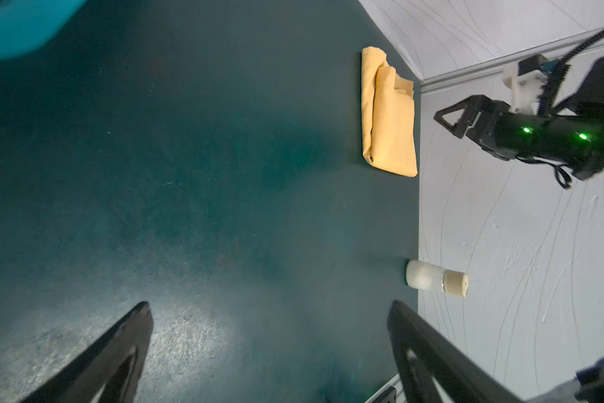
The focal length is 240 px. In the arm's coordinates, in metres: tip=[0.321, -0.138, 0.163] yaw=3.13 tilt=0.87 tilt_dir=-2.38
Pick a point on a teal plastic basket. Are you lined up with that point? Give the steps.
Teal plastic basket: at (0, 26)
Where the gripper would land if lowered vertically: (152, 258)
Gap right in the image: about -0.099 m
Gap up in the image: about 0.145 m
Image right, in the arm's axes = (cos(yaw), sin(yaw)) = (cos(3.13), sin(3.13)) = (-1.000, 0.012)
Image up, in the arm's axes = (-sin(yaw), cos(yaw)) = (-0.012, -1.000)
Move = gap right * image right + gap up * image up = -0.099 * (-1.000, 0.012) + 0.145 * (-0.012, -1.000) = (0.097, -0.146) m
Goal = tip + move = (0.321, -0.138) + (0.097, -0.146) = (0.418, -0.284) m
Distance to move = sqrt(0.097^2 + (-0.146)^2) = 0.175 m
Lined up (within 0.02 m)? 0.175 >= 0.02, so no
